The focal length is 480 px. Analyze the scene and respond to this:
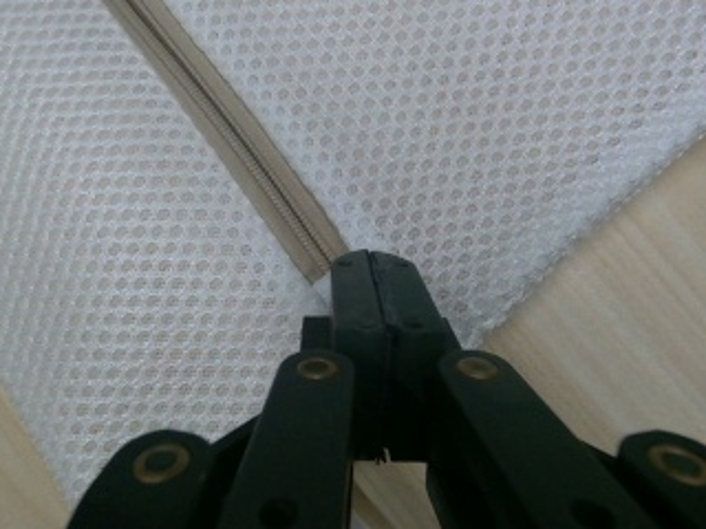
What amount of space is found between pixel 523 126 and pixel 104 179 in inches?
3.86

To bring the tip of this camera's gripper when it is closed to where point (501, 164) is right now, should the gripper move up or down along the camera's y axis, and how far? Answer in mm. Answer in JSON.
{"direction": "up", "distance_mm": 30}

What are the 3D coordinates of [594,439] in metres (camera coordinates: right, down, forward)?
(0.053, 0.039, 0.108)

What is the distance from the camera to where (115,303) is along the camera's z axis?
0.096m

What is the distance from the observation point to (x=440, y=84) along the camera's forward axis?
4.61 inches

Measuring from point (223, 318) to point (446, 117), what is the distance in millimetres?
70

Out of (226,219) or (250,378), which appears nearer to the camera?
(250,378)

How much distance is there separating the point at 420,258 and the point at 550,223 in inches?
1.42

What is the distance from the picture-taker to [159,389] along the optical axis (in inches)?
3.65

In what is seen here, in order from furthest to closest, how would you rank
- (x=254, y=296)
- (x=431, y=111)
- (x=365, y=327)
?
(x=431, y=111) → (x=254, y=296) → (x=365, y=327)

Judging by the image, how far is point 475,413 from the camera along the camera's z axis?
0.060 meters

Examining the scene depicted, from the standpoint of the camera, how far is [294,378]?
0.214 feet

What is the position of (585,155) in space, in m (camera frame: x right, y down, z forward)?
(0.054, -0.025, 0.113)

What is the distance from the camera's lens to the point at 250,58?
0.394ft

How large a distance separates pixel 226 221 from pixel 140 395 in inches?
1.72

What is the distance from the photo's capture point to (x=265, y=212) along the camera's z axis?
0.376 feet

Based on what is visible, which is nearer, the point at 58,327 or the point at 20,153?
the point at 58,327

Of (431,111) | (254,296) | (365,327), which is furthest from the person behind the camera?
(431,111)

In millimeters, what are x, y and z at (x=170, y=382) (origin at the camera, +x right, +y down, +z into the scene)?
(-36, 23, 93)

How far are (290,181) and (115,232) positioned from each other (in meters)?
0.041

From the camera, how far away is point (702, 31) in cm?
11.5

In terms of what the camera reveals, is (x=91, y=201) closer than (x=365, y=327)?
No

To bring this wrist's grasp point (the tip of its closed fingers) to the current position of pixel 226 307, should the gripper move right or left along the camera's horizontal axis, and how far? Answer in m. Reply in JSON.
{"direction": "left", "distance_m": 0.028}

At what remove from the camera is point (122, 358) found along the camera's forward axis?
0.094 metres

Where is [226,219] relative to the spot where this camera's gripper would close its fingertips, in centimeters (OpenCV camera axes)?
(-3.3, -1.7, 0.1)

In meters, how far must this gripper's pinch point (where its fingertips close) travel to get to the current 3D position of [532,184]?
0.046

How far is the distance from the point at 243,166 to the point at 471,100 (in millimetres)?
57
